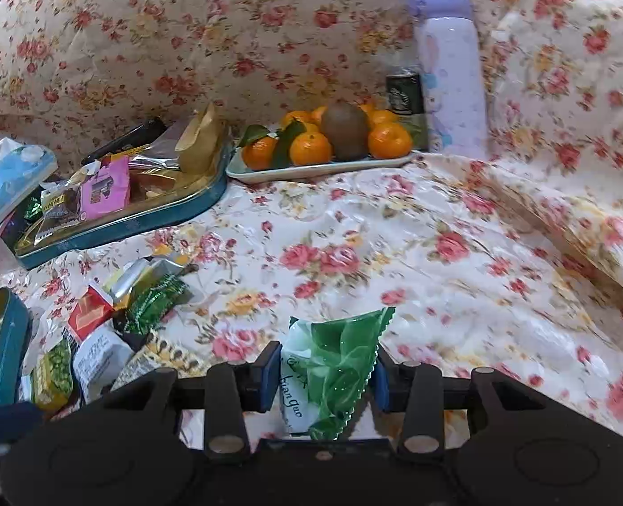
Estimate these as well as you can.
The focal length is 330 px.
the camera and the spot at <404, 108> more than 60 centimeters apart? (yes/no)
no
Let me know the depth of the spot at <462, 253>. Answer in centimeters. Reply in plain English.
The camera is separated from the spot at <462, 253> by 21 centimeters.
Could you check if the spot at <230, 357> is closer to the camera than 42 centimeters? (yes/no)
yes
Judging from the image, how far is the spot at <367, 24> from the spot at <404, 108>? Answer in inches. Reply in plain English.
Between the spot at <367, 24> and the spot at <404, 108>, the distance is 4 inches.
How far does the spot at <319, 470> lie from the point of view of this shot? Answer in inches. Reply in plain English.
Relative to the camera, the spot at <319, 470> sits at a depth of 2 inches.
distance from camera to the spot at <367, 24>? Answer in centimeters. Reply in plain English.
In camera coordinates, the spot at <367, 24> has a depth of 30 centimeters.
